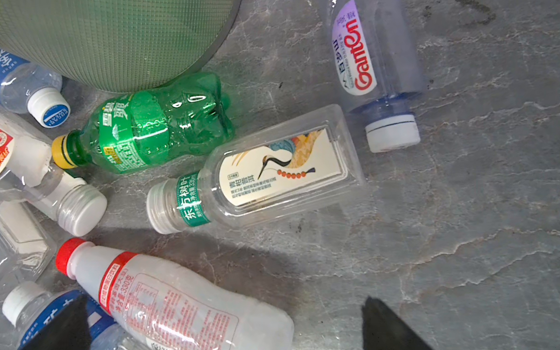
### What is the distance between the camera and the surface at (255, 262)?
0.271 m

### Are the camera and the surface at (99, 128) more than 0.6 m apart? Reply YES or NO.
NO

### What's the camera depth reading for the red-capped white bottle seen at (183, 319)?
0.216 m

### What's the camera's distance to the surface at (555, 62)?
0.264 m

### Would you say the surface at (371, 120) lies more than 0.4 m from where the camera is? Reply YES or NO.
NO

### How far off is the surface at (510, 342) from whoever took this picture?
0.254 m

### Camera-to-surface at (169, 298) range?
0.221 m

